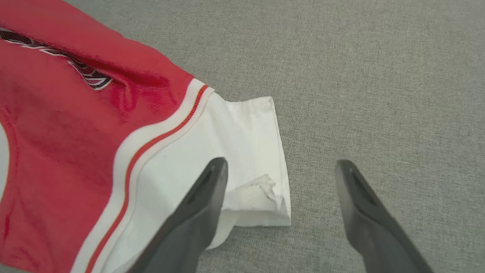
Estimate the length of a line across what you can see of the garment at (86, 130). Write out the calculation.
Actual size: about 16.5 cm
Edge pixels: (18, 267), (132, 41)
Size in pixels = sqrt((132 - 18)^2 + (267 - 41)^2) = 253 px
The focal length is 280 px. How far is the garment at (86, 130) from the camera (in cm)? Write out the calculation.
Distance = focal length * actual size / size in pixels = 280 * 16.5 / 253 = 18.3 cm
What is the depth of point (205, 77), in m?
0.222
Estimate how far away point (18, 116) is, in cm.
18.8
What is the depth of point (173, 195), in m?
0.159
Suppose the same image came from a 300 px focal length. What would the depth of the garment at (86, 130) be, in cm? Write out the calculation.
Distance = focal length * actual size / size in pixels = 300 * 16.5 / 253 = 19.6 cm
